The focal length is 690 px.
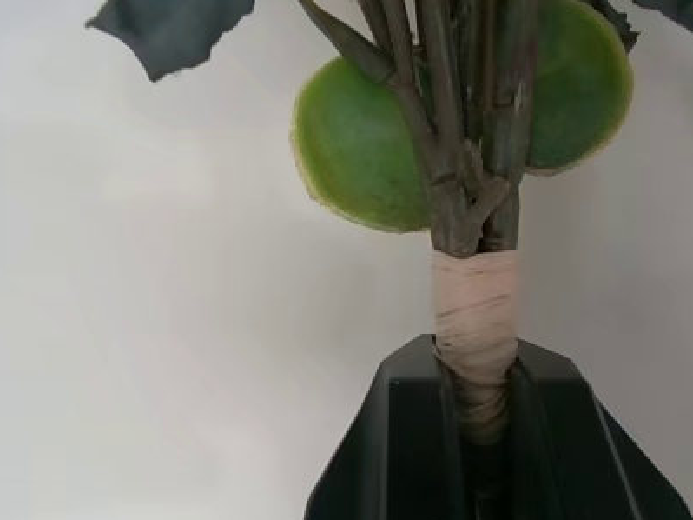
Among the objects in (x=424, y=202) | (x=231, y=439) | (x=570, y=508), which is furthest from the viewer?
(x=231, y=439)

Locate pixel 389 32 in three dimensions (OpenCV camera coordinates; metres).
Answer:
(0.006, -0.030, 0.092)

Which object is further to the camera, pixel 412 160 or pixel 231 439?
pixel 231 439

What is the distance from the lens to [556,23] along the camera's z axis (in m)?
0.092

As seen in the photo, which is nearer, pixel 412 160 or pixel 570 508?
pixel 570 508

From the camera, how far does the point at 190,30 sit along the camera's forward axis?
3.82 inches

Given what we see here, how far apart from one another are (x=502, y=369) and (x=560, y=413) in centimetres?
1.3

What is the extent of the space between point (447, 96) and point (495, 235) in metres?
0.018

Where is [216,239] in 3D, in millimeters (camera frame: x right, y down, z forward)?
(-25, -4, 138)

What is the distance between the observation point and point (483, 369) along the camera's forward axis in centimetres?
8.3

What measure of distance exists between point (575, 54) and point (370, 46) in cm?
2.7

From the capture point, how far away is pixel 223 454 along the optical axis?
0.133 m

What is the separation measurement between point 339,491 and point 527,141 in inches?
1.92

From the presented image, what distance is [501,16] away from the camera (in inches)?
3.38

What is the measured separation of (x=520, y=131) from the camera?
0.086 metres

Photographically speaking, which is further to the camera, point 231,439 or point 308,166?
point 231,439

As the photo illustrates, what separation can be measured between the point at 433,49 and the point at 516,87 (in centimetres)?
1.1

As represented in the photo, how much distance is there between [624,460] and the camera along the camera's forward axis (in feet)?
0.217

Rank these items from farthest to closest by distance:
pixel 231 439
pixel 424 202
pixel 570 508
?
pixel 231 439 > pixel 424 202 > pixel 570 508

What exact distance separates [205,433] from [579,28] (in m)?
0.098

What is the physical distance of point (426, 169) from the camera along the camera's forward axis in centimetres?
8.8

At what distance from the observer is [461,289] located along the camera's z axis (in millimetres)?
85

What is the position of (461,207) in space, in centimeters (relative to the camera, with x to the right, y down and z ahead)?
(1.4, -0.6, 8.5)
